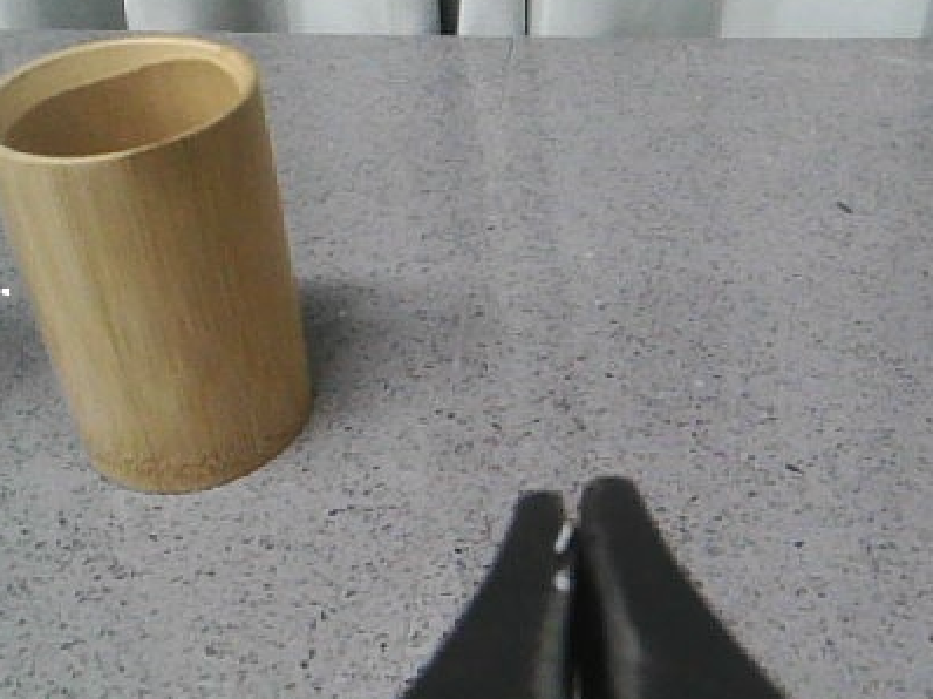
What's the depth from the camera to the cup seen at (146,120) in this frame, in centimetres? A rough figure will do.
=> Somewhere near 39 cm.
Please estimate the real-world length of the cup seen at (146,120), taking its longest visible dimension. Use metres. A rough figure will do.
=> 0.15 m.
